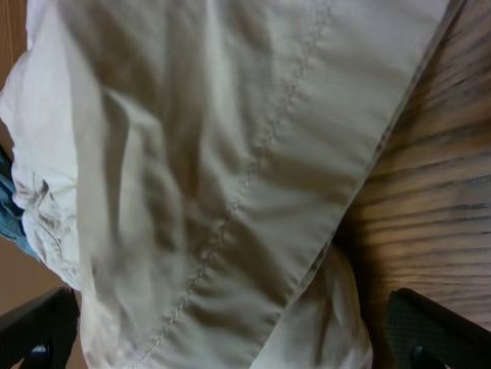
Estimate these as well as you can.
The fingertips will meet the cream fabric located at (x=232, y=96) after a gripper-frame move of 0 millimeters to the right, 51 millimeters up and 45 millimeters forward.
